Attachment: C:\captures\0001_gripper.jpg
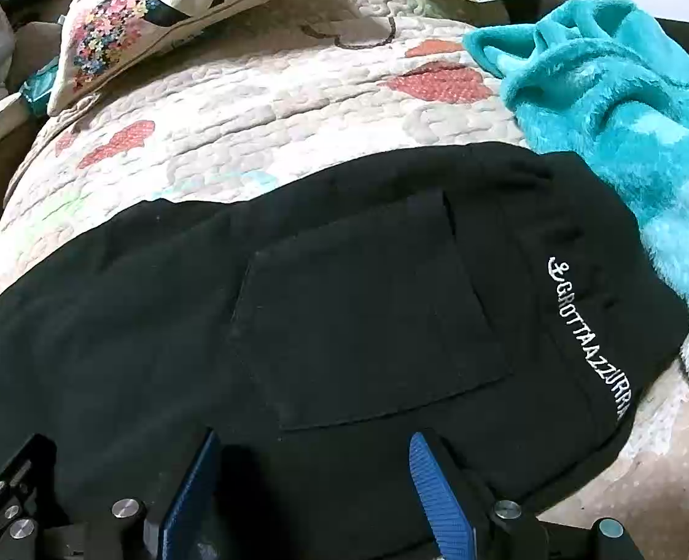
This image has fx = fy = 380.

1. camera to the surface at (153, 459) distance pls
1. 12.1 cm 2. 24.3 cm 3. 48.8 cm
1. 12.1 cm
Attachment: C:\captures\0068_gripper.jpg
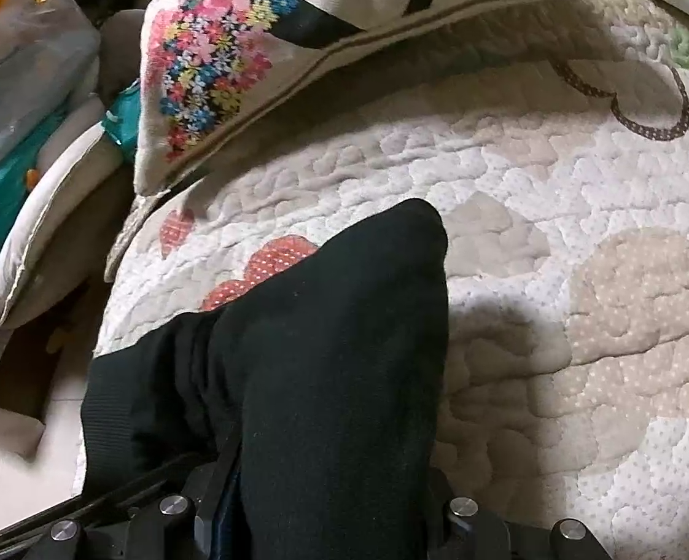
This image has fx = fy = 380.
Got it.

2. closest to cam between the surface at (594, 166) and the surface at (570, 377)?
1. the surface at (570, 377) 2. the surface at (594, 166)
1. the surface at (570, 377)
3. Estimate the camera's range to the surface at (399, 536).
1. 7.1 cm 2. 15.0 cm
1. 7.1 cm
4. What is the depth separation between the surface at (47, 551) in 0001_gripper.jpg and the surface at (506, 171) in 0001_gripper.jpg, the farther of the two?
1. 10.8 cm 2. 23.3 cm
1. 10.8 cm
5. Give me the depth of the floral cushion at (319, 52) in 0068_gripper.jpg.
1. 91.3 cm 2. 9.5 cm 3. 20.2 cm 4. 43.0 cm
3. 20.2 cm
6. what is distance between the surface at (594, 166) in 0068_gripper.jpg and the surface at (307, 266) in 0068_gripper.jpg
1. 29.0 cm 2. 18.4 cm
2. 18.4 cm
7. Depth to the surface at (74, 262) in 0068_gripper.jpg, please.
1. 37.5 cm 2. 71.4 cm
1. 37.5 cm
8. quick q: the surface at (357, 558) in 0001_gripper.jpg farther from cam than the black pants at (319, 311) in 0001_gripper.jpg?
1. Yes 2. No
2. No
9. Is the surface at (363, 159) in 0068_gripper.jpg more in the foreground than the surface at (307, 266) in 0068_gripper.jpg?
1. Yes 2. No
2. No
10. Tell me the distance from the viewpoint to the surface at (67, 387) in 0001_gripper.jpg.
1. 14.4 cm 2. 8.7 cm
1. 14.4 cm
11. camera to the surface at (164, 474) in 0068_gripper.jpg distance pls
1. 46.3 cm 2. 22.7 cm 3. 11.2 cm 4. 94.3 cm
3. 11.2 cm
